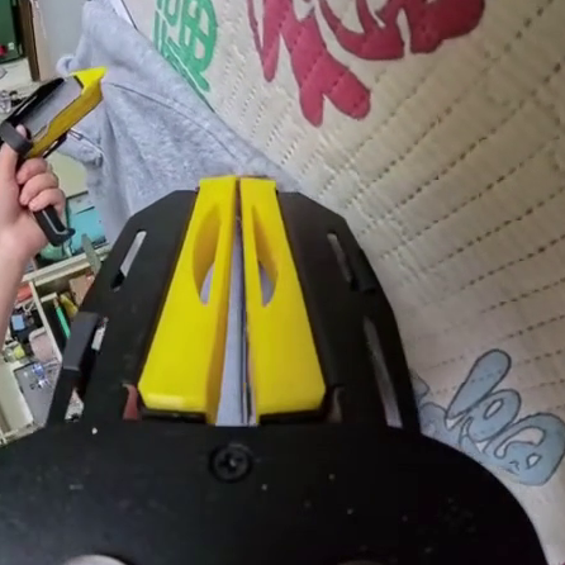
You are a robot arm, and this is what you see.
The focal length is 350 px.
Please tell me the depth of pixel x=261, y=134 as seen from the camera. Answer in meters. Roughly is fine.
0.16 meters
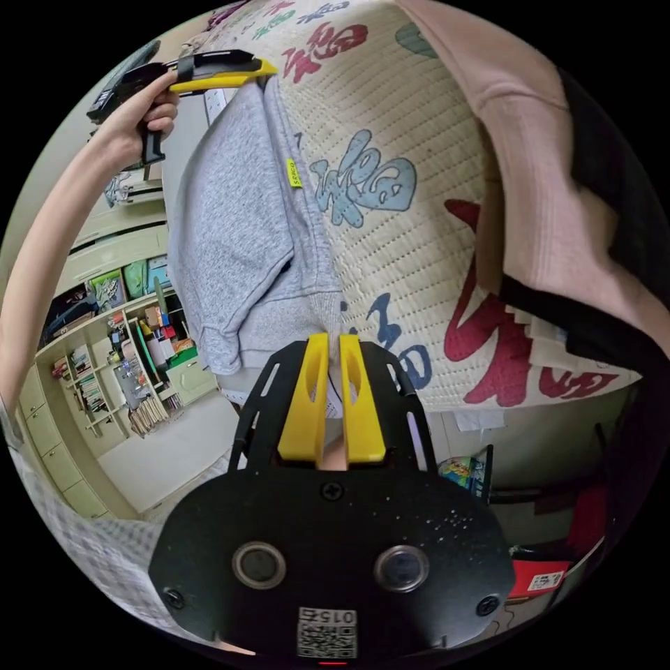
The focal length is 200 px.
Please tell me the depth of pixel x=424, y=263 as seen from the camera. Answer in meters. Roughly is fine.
0.12 meters
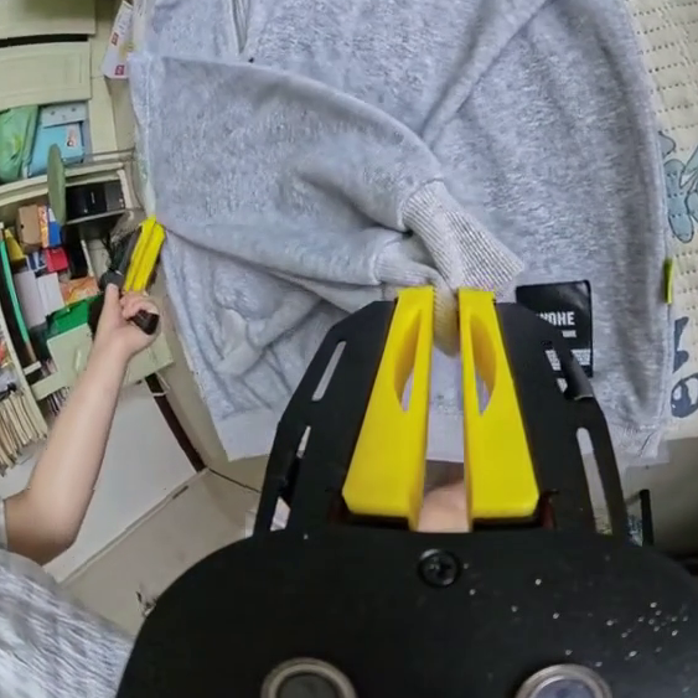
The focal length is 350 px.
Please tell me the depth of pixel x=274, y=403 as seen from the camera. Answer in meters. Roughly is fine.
0.44 meters
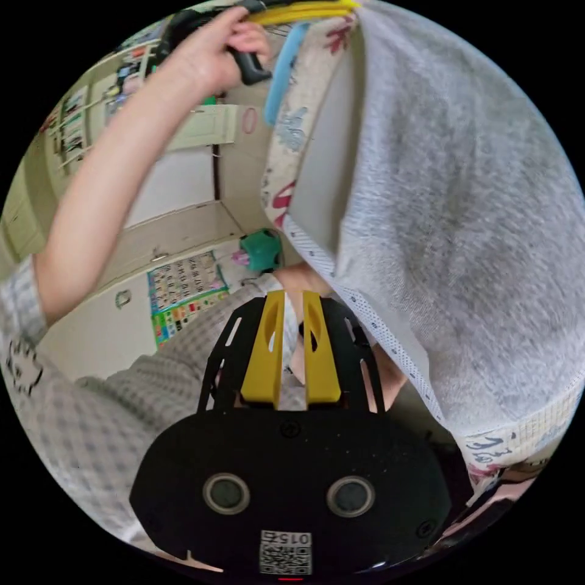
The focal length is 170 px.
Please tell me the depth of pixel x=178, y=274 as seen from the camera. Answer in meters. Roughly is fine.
1.34 meters
